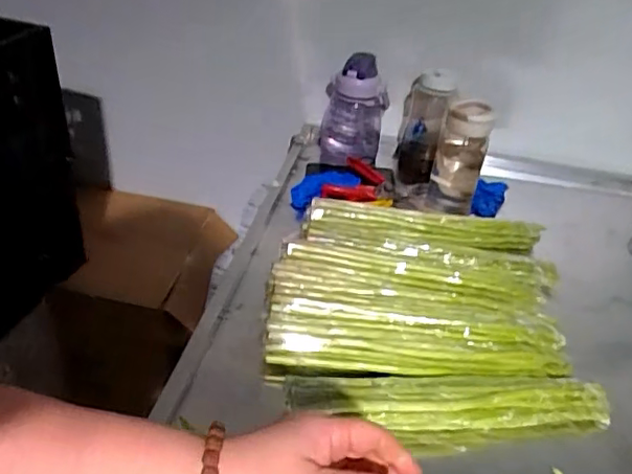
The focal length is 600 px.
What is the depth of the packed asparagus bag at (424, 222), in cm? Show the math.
Edge pixels: (308, 212), (538, 240)
Real span ~ 36.5 cm
Span in pixels = sqrt((538 - 308)**2 + (240 - 212)**2) = 232 px
Depth = focal length * real span / span in pixels = 600 * 36.5 / 232 = 94.4 cm
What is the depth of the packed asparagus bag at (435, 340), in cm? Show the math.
Edge pixels: (265, 338), (563, 336)
Real span ~ 36.4 cm
Span in pixels = sqrt((563 - 265)**2 + (338 - 336)**2) = 298 px
Depth = focal length * real span / span in pixels = 600 * 36.4 / 298 = 73.3 cm
